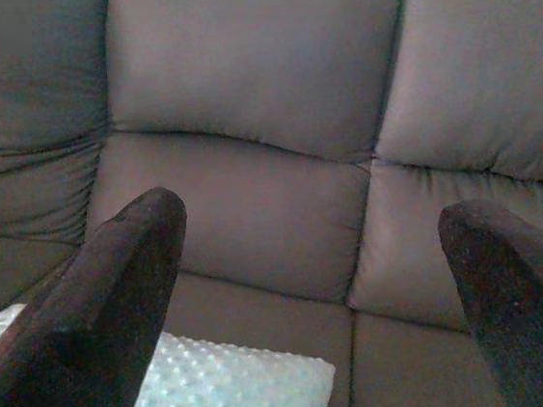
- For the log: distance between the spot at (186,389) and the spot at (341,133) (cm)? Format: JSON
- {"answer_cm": 45.7}
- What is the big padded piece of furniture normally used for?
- Sitting or lounging on
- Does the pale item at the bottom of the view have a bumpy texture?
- Yes, it's covered in small bumps
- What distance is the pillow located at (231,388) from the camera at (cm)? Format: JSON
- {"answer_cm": 40.0}
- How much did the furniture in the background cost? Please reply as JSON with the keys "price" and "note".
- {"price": null, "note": "The photo doesn't show what it cost, so I can't tell."}
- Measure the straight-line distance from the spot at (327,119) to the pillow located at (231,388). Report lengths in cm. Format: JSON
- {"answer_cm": 43.8}
